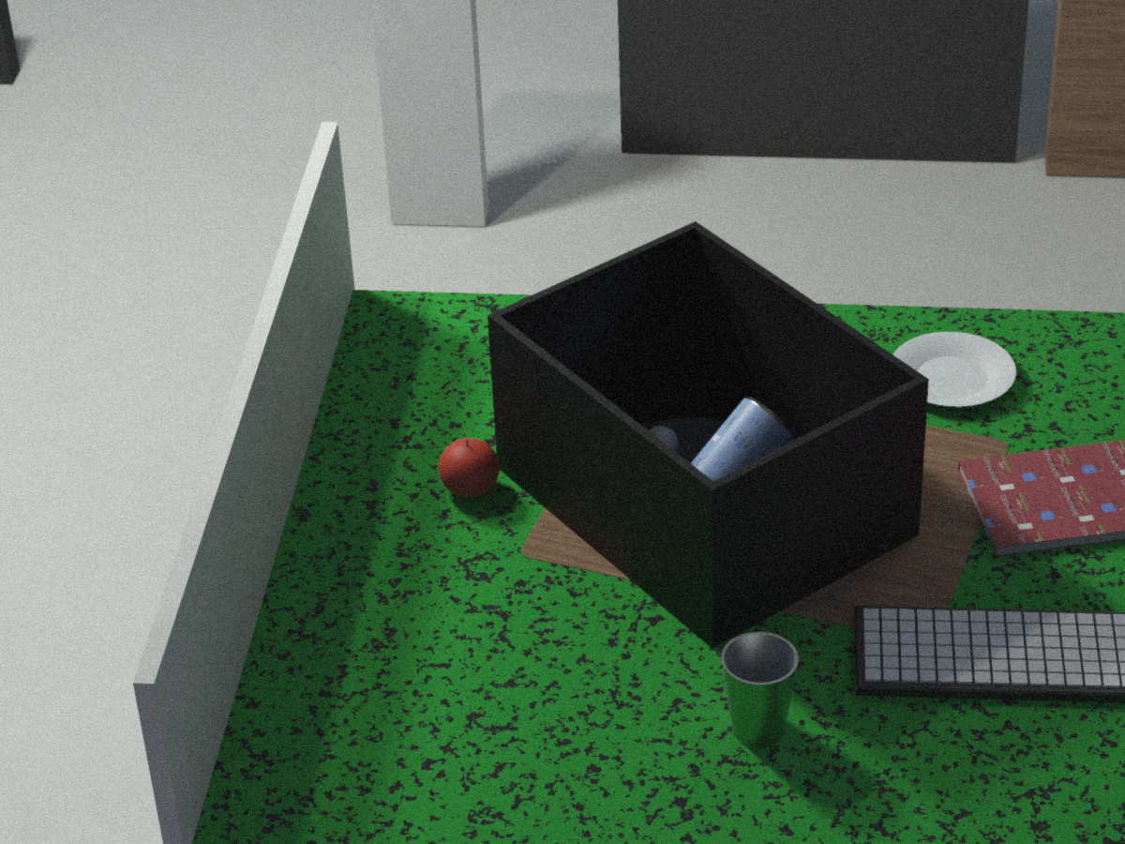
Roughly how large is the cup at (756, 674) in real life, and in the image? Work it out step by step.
True size ≈ 11.6 cm
Opposite edges: (744, 742), (764, 632)
Apparent size = √((764 − 744)² + (742 − 632)²) = 112 px
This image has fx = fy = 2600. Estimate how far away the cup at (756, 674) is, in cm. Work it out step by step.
Depth = focal length × true size / apparent size = 2600 × 11.6 / 112 = 269.3 cm
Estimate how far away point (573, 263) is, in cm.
467.0
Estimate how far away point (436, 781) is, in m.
2.652
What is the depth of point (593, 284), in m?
2.986
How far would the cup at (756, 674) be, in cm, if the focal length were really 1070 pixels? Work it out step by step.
Depth = focal length × true size / apparent size = 1070 × 11.6 / 112 = 110.8 cm
